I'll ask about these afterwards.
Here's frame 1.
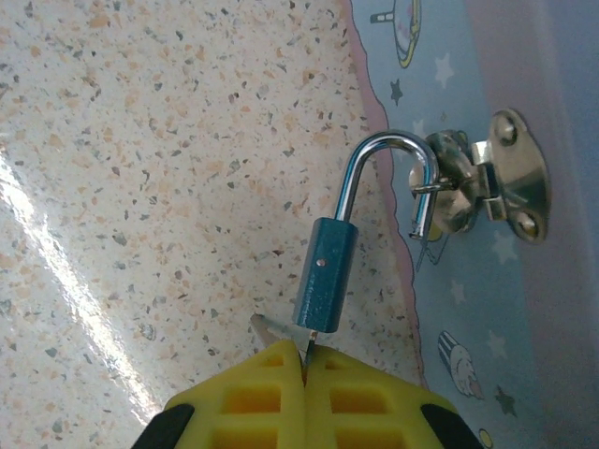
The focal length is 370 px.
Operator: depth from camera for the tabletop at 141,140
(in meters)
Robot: 0.111
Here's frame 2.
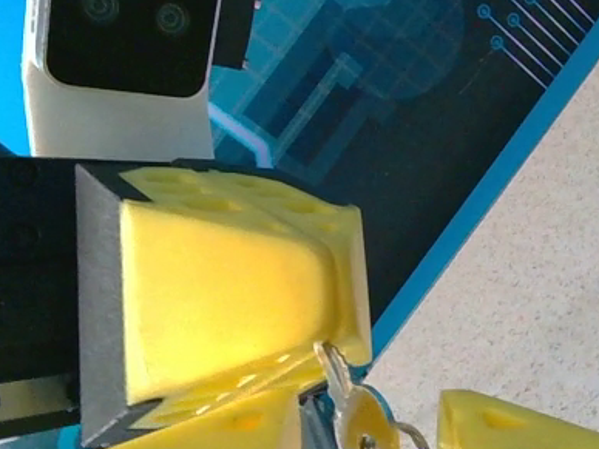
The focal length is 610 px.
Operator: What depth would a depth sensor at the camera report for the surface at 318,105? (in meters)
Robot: 0.737
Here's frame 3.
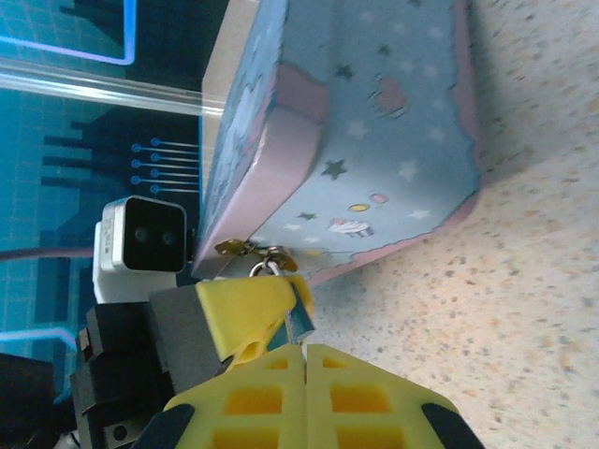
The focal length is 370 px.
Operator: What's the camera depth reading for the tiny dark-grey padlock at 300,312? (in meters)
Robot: 0.159
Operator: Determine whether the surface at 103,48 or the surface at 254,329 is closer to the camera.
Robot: surface at 254,329
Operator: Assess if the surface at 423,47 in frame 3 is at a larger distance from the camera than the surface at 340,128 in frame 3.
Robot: yes
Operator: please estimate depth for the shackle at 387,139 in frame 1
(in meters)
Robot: 0.082
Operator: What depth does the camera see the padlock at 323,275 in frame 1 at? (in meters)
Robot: 0.079
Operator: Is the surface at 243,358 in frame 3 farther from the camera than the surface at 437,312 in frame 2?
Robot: no
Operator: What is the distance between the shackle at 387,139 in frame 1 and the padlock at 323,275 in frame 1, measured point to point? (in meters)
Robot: 0.034
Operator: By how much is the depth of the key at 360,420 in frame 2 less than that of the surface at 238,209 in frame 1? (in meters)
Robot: 0.029
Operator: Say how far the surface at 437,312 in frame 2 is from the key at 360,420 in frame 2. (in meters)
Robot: 0.617
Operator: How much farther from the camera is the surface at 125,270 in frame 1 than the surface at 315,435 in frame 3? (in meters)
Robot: 0.057
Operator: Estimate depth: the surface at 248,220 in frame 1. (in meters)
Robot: 0.117
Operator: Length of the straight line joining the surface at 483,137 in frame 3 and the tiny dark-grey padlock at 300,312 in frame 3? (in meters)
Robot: 0.108
